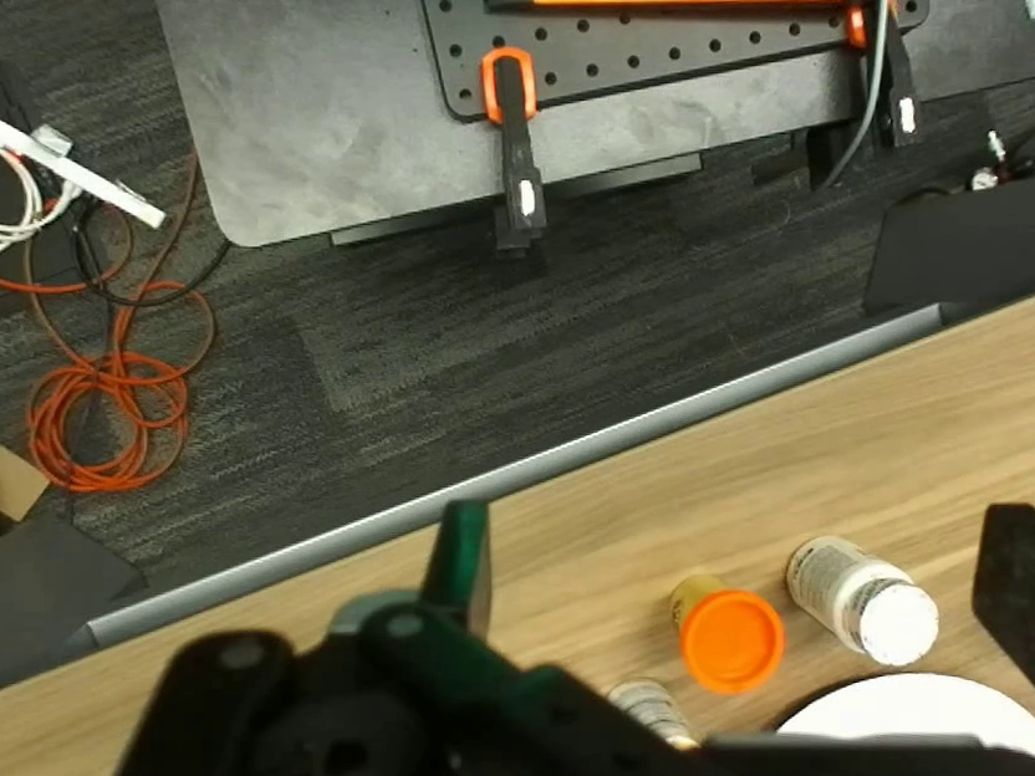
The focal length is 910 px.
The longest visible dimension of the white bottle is 8.8 cm.
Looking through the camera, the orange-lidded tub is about 45.1 cm away.
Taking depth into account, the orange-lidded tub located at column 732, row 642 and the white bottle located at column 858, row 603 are 6.4 cm apart.
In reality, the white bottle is 4.5 cm wide.
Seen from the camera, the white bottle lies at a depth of 43.4 cm.
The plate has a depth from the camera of 50.2 cm.
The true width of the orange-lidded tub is 5.3 cm.
